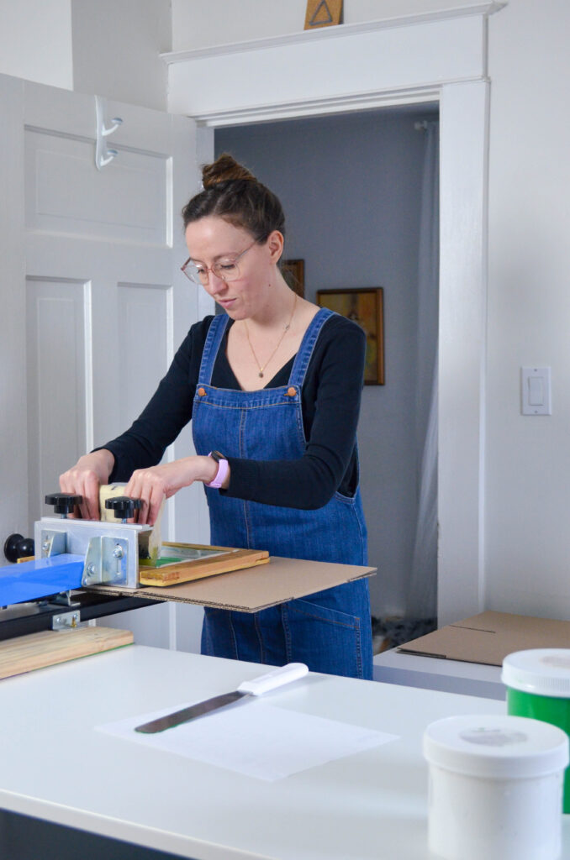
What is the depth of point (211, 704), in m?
1.213
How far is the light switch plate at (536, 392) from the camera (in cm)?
261.9
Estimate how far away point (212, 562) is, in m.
1.565
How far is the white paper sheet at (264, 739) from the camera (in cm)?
107.7
